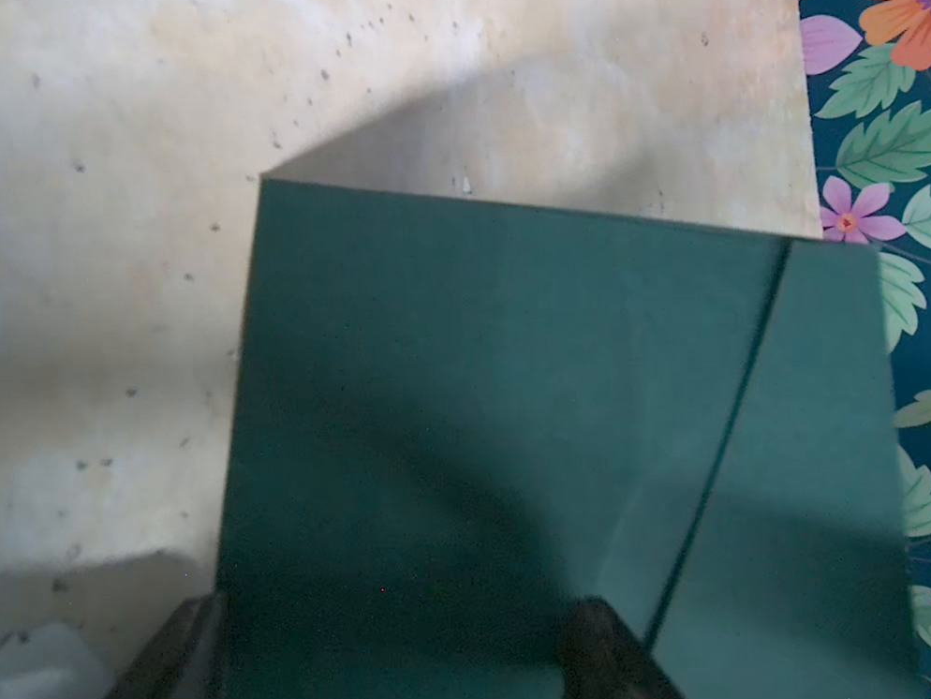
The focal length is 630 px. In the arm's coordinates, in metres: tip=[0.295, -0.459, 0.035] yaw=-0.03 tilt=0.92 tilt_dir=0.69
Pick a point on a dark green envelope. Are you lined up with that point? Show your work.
Dark green envelope: pixel (498, 362)
Going straight down, the gripper lands at: (405, 629)
Gap right in the image ≈ 0.009 m
Gap up in the image ≈ 0.037 m
Image right, in the arm's axes = (cos(yaw), sin(yaw)) = (cos(-0.03), sin(-0.03)) = (1.000, -0.030)
Image up, in the arm's axes = (-sin(yaw), cos(yaw)) = (0.030, 1.000)
Move = gap right · image right + gap up · image up = 0.009 · (1.000, -0.030) + 0.037 · (0.030, 1.000) = (0.010, 0.037) m
Target = tip + move = (0.295, -0.459) + (0.010, 0.037) = (0.305, -0.422) m
Distance to move = √(0.010² + 0.037²) = 0.038 m
Lined up (within 0.02 m)? 0.038 ≥ 0.02, so no
